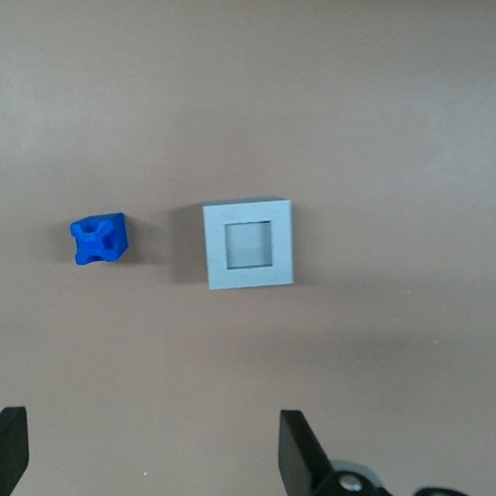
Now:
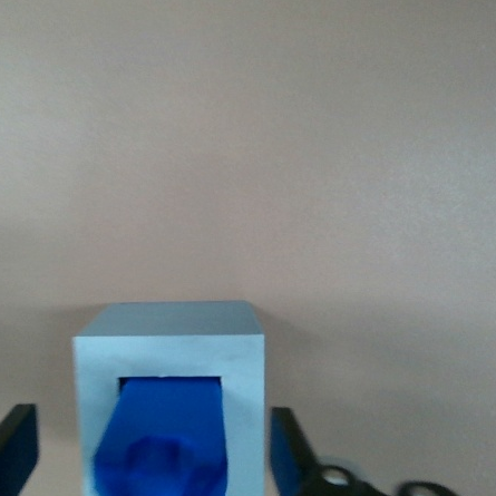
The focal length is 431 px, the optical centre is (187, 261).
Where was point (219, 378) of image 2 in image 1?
[269, 221]
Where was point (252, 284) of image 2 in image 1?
[276, 184]
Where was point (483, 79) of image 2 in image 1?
[390, 57]
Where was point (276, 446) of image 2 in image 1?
on the gripper
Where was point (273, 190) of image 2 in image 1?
[283, 130]
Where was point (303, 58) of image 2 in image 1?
[293, 56]
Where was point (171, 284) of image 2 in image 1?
[233, 189]
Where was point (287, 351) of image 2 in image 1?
[299, 219]
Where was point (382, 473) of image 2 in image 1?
[357, 280]
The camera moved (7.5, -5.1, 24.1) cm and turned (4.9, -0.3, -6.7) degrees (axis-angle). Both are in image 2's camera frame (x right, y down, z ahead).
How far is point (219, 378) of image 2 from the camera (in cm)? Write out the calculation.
Same point in image 1: (269, 221)
Lens distortion: small
Corrected for the turn = (269, 221) rotated by (-4.9, 0.3, 6.7) degrees = (273, 268)
Shift in y = 268 − 378 = -110 px
Pixels from centre = 268 − 261 = 7 px
Depth = (focal length × move down − pixels from centre × move ahead) / shift = (431 × (-5.1) − 7 × 24.1) / (-110) = (-2198.1 − 168.7) / (-110) = -2366.8 / (-110) = 21.5 cm
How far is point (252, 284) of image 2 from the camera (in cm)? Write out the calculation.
Same point in image 1: (276, 184)
Lens distortion: small
Corrected for the turn = (276, 184) rotated by (-4.9, 0.3, 6.7) degrees = (284, 232)
Shift in y = 232 − 284 = -52 px
Pixels from centre = 232 − 261 = -29 px
Depth = (focal length × move down − pixels from centre × move ahead) / shift = (431 × (-5.1) − (-29) × 24.1) / (-52) = (-2198.1 − (-698.9)) / (-52) = -1499.2 / (-52) = 28.8 cm
